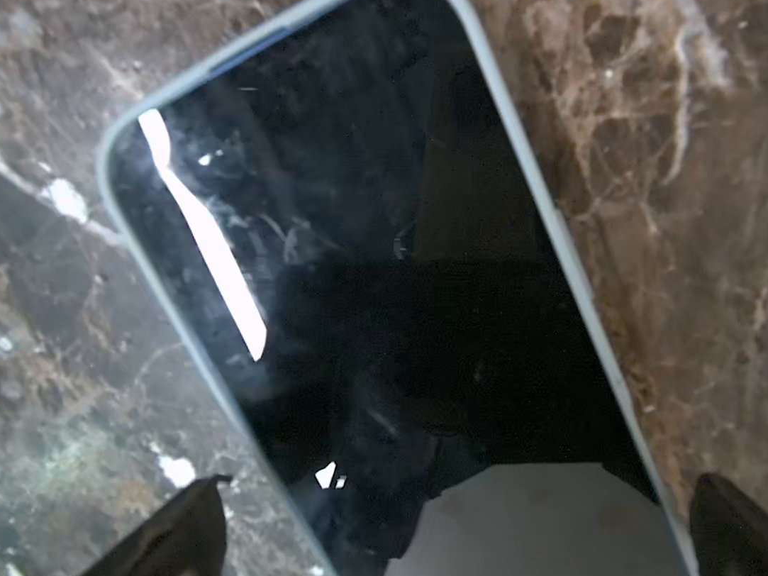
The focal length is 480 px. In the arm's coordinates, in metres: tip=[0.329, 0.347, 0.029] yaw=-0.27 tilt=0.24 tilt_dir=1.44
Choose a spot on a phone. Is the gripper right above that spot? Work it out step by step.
Phone: pixel (365, 250)
Where the gripper would land: (452, 455)
Gap right in the image ≈ -0.018 m
Gap up in the image ≈ 0.045 m
Image right, in the arm's axes = (cos(yaw), sin(yaw)) = (cos(-0.27), sin(-0.27)) = (0.964, -0.267)
Image up, in the arm's axes = (-sin(yaw), cos(yaw)) = (0.267, 0.964)
Move = gap right * image right + gap up * image up = -0.018 * (0.964, -0.267) + 0.045 * (0.267, 0.964) = (-0.005, 0.048) m
Goal = tip + move = (0.329, 0.347) + (-0.005, 0.048) = (0.324, 0.395) m
Distance to move = sqrt((-0.005)^2 + 0.048^2) = 0.048 m
Lined up (within 0.02 m)? 0.048 >= 0.02, so no
